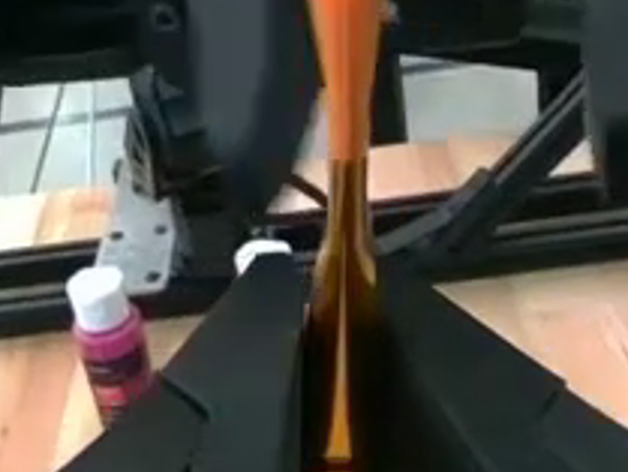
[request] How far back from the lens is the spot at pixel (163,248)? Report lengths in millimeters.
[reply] 592
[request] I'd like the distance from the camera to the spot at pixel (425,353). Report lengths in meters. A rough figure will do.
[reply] 0.08
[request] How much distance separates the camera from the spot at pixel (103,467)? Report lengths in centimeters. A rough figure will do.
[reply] 6
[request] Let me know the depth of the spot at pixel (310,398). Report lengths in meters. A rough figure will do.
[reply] 0.10
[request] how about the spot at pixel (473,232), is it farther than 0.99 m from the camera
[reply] No.
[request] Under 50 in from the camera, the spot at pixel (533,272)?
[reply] Yes.
